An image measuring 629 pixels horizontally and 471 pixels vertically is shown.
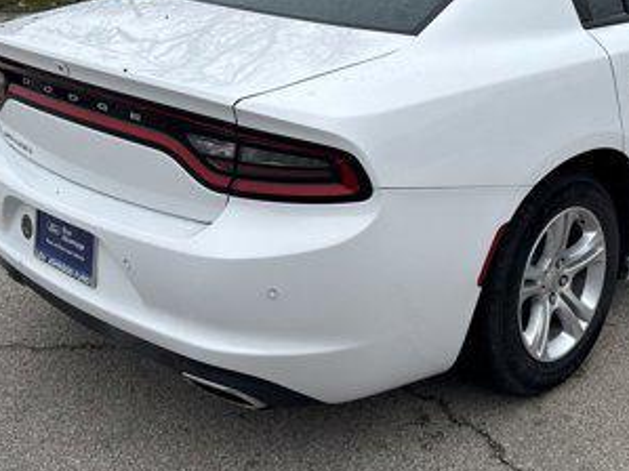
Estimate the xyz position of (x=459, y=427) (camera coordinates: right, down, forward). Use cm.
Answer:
(43, 57, 296)

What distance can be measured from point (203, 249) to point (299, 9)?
0.95 m

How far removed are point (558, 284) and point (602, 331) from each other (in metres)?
0.55

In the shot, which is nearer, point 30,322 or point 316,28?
point 316,28

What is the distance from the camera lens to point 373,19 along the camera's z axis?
9.31 ft

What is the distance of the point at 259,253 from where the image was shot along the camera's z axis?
7.79 feet

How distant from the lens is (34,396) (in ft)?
10.6

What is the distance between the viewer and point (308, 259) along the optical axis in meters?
2.35

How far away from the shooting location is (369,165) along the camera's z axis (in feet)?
7.64

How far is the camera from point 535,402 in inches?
120

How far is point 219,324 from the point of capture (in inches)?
97.8

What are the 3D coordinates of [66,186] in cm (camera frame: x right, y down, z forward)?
(-69, -14, 286)

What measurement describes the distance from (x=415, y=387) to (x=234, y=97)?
1252 millimetres

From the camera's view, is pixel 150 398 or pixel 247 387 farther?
pixel 150 398

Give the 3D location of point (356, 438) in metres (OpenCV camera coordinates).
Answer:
(0.13, 0.59, 2.95)

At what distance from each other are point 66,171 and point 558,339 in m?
1.56

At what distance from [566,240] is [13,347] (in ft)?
6.22

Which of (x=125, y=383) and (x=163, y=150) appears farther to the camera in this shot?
(x=125, y=383)

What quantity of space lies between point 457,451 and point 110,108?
53.3 inches

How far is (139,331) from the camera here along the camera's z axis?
2.63 meters

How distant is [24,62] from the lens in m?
2.95
